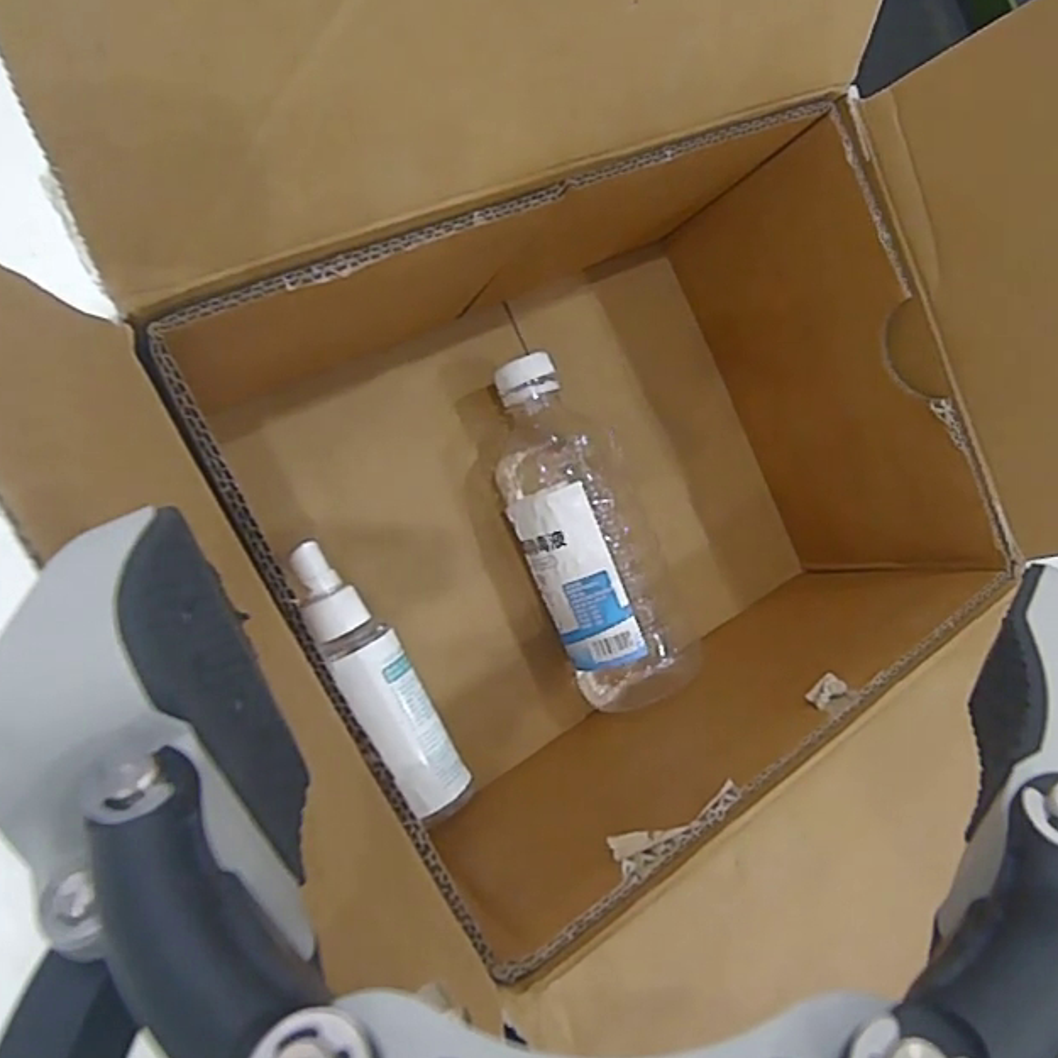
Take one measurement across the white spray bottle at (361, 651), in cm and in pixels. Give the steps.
Real size ~ 13.7 cm
Endpoints: (304, 542), (445, 810)
Apparent size = sqrt((445 - 304)**2 + (810 - 542)**2) = 303 px
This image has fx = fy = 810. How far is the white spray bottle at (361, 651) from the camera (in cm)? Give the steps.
Distance = focal length * real size / apparent size = 810 * 13.7 / 303 = 36.6 cm
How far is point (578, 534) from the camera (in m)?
0.385
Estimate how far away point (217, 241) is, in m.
0.222
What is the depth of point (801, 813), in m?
0.302
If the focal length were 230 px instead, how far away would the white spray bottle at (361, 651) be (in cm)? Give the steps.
Distance = focal length * real size / apparent size = 230 * 13.7 / 303 = 10.4 cm
